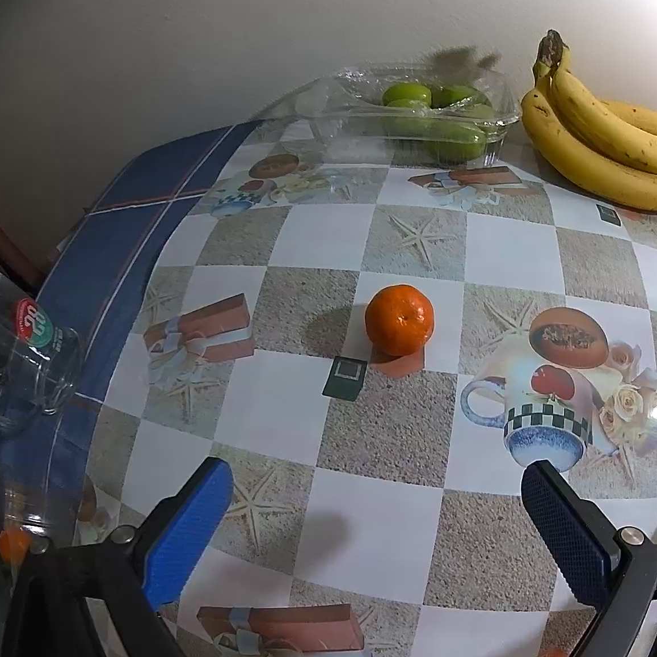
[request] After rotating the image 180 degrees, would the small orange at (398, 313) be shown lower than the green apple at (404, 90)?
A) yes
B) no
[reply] B
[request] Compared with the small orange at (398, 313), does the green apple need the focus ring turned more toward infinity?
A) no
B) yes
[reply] B
